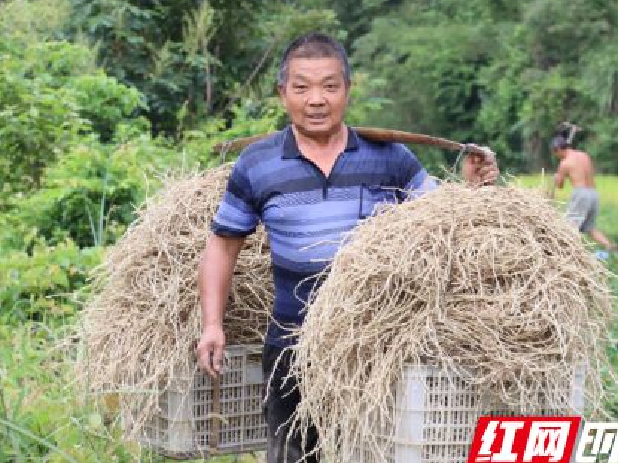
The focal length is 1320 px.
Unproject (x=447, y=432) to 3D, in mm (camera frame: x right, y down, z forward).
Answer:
(363, 528, 3469)

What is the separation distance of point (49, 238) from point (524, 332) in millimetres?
5323

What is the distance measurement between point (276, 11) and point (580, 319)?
33.1 ft

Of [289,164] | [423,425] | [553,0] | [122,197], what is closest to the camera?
[423,425]

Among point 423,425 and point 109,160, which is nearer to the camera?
point 423,425

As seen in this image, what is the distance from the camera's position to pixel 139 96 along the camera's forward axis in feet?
32.5

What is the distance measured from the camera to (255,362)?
4444mm

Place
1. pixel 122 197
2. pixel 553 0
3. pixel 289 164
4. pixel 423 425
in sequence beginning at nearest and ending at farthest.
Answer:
1. pixel 423 425
2. pixel 289 164
3. pixel 122 197
4. pixel 553 0

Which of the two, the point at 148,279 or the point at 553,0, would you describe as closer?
the point at 148,279

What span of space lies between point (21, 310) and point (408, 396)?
3846mm

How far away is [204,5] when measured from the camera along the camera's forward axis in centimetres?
1112

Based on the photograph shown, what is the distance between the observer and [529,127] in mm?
34910

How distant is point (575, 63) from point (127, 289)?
32922 millimetres

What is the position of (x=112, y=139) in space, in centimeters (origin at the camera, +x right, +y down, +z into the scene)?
(-148, -70, 992)

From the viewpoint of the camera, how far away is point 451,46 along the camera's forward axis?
131ft

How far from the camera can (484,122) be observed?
3777 cm

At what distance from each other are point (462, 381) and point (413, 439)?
201mm

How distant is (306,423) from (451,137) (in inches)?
1494

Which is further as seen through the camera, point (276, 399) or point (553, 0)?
point (553, 0)

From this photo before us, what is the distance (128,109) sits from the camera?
32.4 ft

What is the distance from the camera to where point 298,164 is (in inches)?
163

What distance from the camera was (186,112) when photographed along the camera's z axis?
1101cm

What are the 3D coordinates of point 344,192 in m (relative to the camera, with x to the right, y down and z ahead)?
(0.11, -0.12, 4.12)
